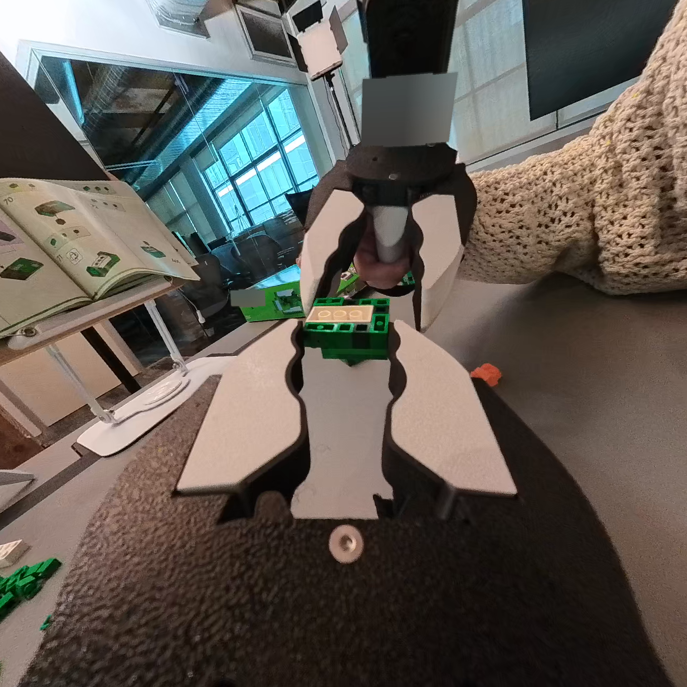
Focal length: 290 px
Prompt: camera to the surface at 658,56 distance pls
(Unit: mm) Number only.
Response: 181

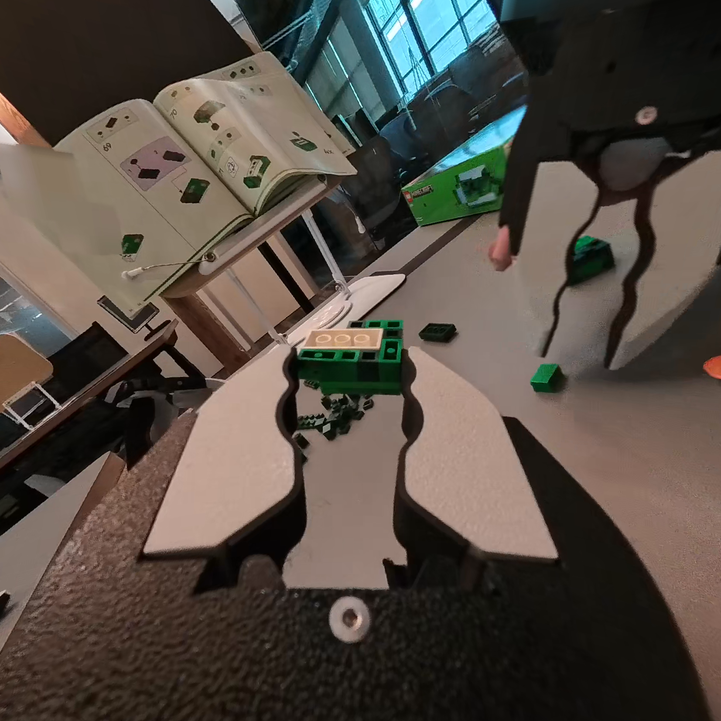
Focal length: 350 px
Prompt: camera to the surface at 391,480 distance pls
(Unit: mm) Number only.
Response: 211

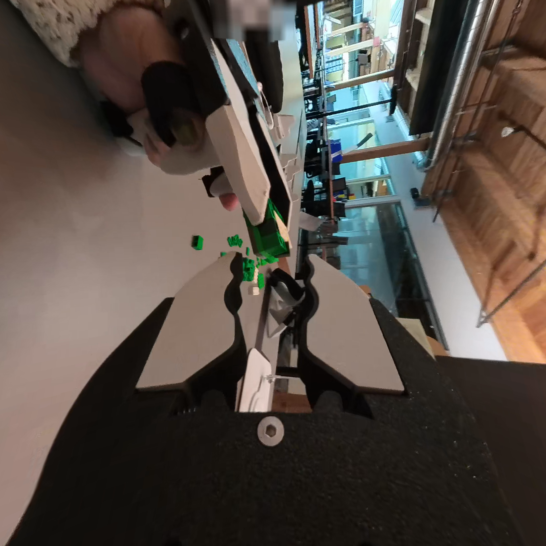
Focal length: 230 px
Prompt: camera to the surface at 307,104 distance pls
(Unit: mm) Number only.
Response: 4996

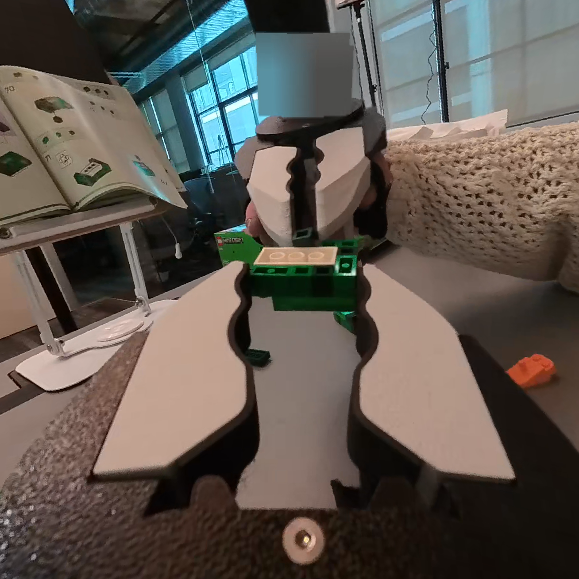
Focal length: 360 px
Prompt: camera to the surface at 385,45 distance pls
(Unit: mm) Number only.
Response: 4094

